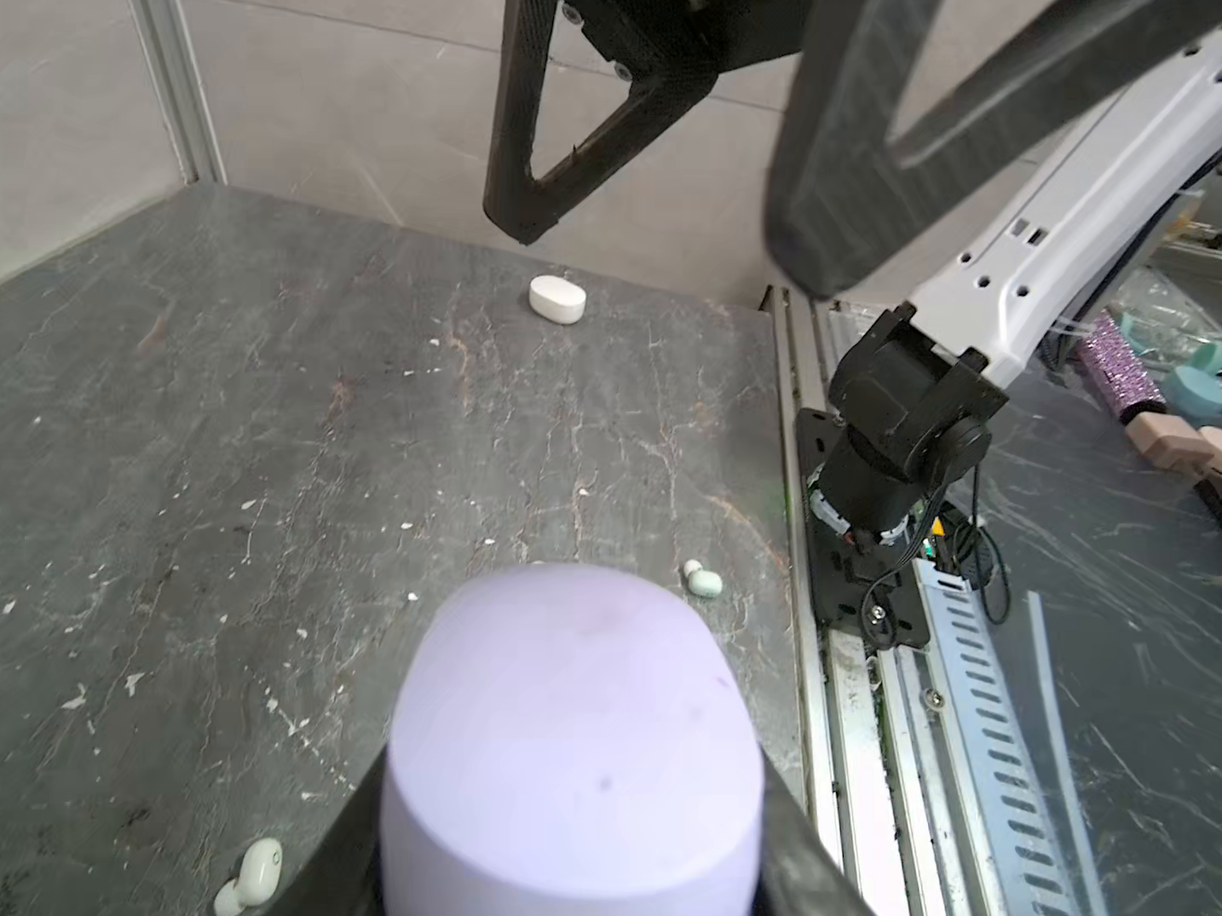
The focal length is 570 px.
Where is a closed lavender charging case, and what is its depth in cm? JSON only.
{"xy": [574, 746], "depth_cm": 5.9}
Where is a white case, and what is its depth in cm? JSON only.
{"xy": [557, 298], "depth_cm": 57.1}
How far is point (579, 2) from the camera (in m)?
0.15
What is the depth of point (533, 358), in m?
0.53
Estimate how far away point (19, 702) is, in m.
0.28
